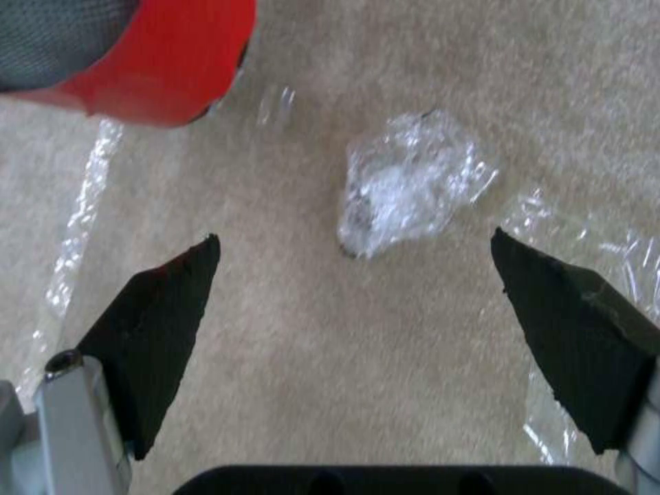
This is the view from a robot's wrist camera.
The distance separating the surface at (590, 130) and the surface at (233, 281) is roughly 35.1 cm.
distance from the surface at (234, 199) to the surface at (290, 97) is roughly 10.5 cm
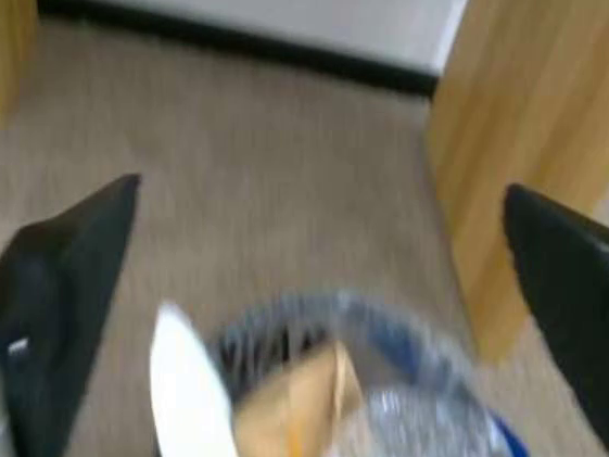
The distance separating the surface at (3, 81) and the surface at (436, 78) is roughly 74.0 cm.
distance from the surface at (221, 279) to the surface at (149, 283) is roughly 9.3 cm
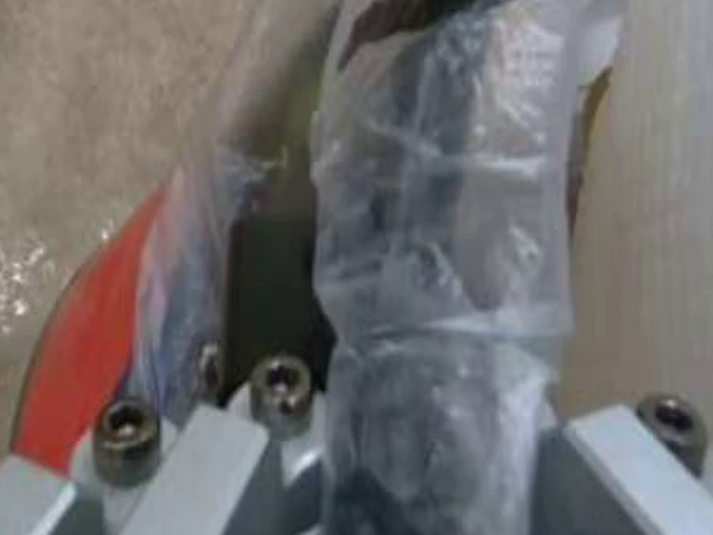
The distance separating the surface at (202, 43) and the surface at (107, 53) is roughly 6.2 cm.
distance from the surface at (5, 59) to the surface at (158, 164) is roughly 10.0 cm
